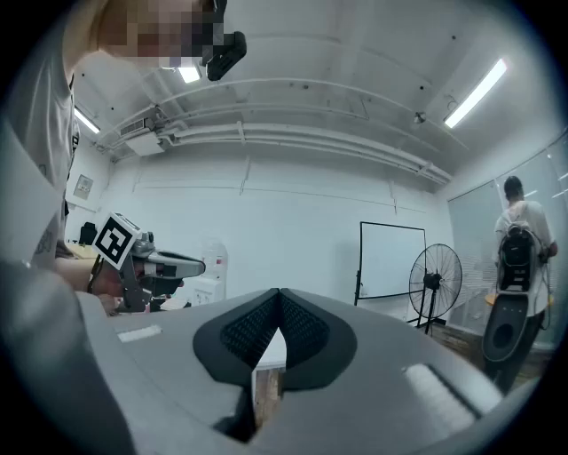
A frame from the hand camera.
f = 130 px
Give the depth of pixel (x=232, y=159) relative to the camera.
201.0 cm
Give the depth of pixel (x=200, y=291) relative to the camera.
129.1 cm
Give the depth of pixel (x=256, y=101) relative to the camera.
150.5 cm
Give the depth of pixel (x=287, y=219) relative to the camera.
177.1 cm
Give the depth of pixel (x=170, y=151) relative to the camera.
210.6 cm
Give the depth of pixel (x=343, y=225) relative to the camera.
174.1 cm
